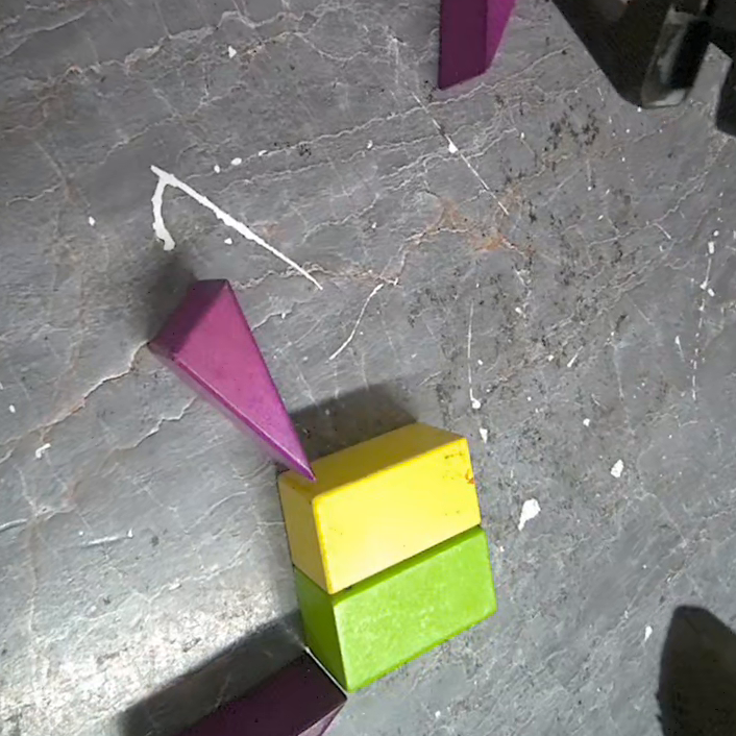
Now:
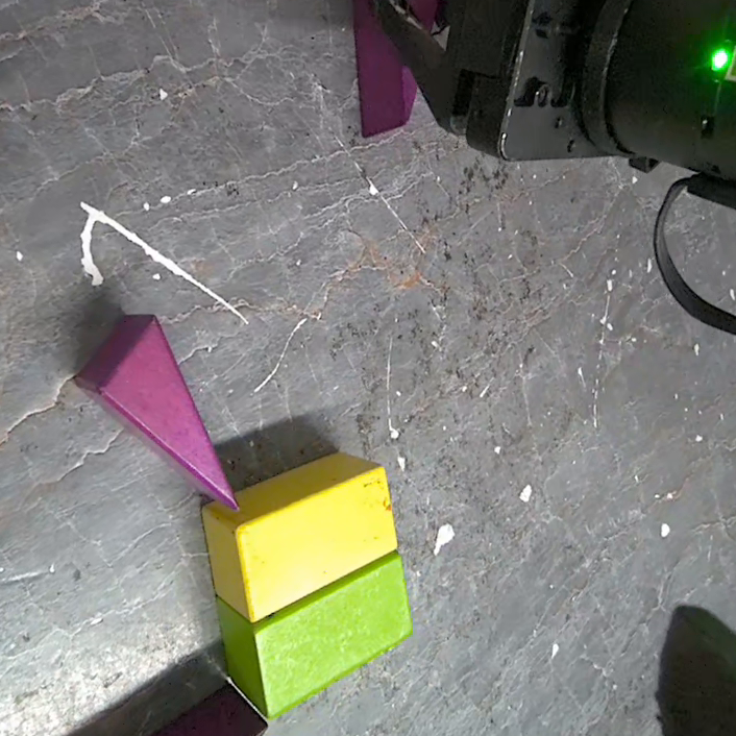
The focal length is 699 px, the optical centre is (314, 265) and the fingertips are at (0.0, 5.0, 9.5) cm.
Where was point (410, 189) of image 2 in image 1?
[492, 147]
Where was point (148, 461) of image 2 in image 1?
[223, 428]
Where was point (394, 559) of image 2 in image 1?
[477, 534]
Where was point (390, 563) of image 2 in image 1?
[473, 538]
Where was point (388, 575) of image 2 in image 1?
[471, 551]
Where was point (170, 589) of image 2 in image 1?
[247, 557]
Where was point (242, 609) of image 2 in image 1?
[319, 580]
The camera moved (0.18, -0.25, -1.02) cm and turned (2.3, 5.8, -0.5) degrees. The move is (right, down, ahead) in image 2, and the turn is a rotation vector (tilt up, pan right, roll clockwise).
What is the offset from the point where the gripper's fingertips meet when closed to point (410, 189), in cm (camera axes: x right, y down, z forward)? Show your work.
Match in image 1: (492, 147)
Lens distortion: small, but non-square pixels can throw off triangulation
Depth by eye ~ 29.7 cm
Right of the camera ~ 4.1 cm
Down from the camera ~ -3.0 cm
Offset = (right, down, depth) - fingertips = (4.1, -3.0, 29.7) - (0.0, 5.0, 9.5) = (4.1, -8.0, 20.2) cm
If I closed now, would that point be between the fingertips? no
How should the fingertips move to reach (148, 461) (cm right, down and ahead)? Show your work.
Match in image 1: (223, 428)
Lens distortion: small
Corrected for the turn = (223, 428) rotated by (-2.3, -5.8, 0.5) degrees = (147, 460)
Shift in x = 147 - 148 = -1 px, too small to triangulate
Depth by eye ~ 23.3 cm
Right of the camera ~ -5.6 cm
Down from the camera ~ 6.1 cm
Offset = (right, down, depth) - fingertips = (-5.6, 6.1, 23.3) - (0.0, 5.0, 9.5) = (-5.6, 1.1, 13.8) cm
If I closed now, would that point be between the fingertips? no
